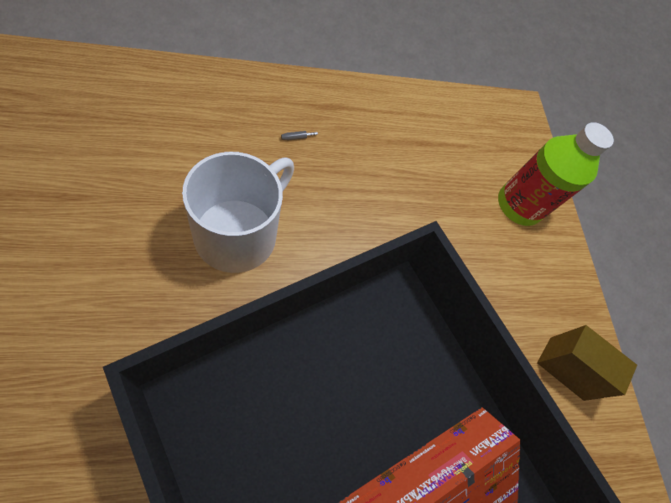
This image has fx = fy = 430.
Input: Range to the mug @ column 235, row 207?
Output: 45.3 centimeters
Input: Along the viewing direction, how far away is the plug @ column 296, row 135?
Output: 50.1 centimeters
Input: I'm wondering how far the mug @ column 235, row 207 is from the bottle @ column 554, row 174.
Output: 33.0 centimeters
